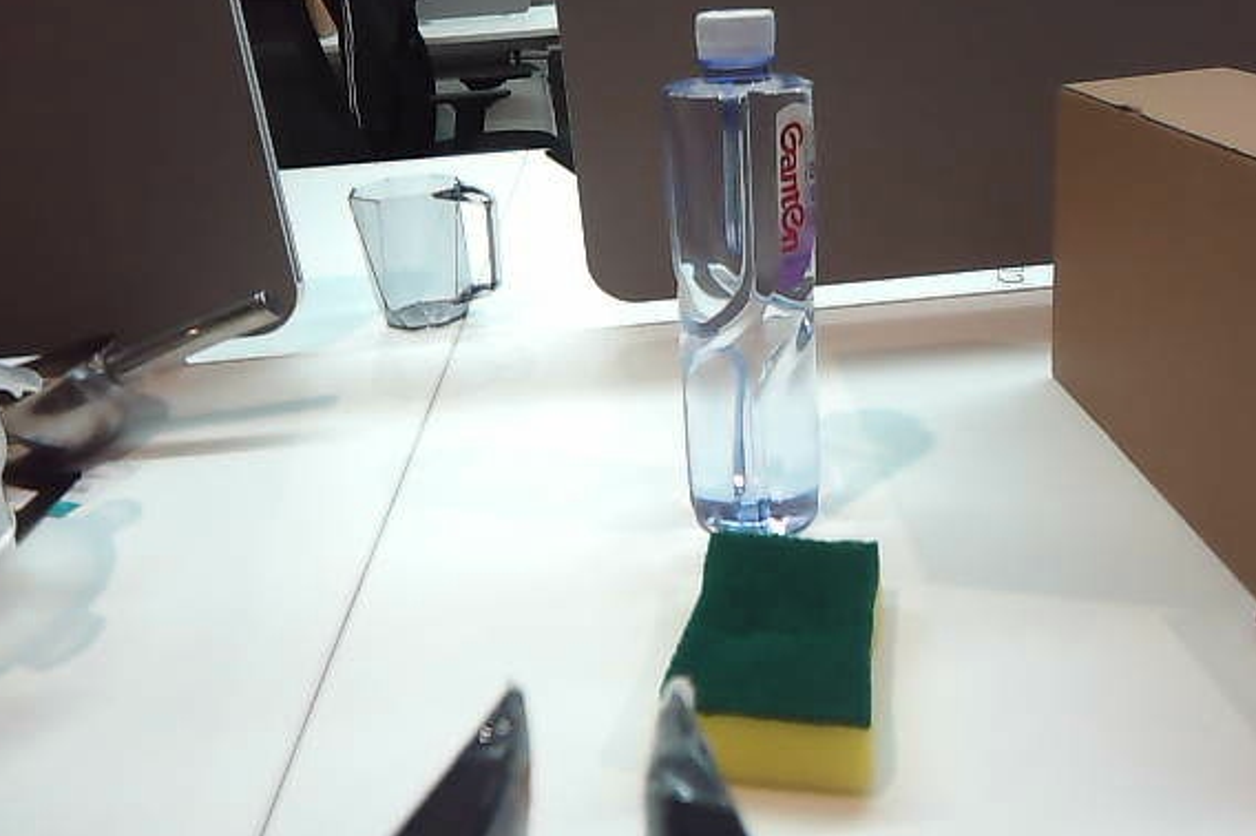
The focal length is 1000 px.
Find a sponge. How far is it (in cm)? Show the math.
Location: (788, 657)
Endpoints: (674, 658), (877, 668)
Apparent size = √((877 − 674)² + (668 − 658)²) = 203 px
Real size ≈ 6.9 cm
Distance from the camera = focal length × real size ÷ apparent size = 1000 × 6.9 ÷ 203 = 34.0 cm
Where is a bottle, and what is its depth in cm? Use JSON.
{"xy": [741, 268], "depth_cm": 41.6}
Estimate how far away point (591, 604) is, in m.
0.427
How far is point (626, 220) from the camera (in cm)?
69.9
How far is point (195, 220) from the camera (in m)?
0.668
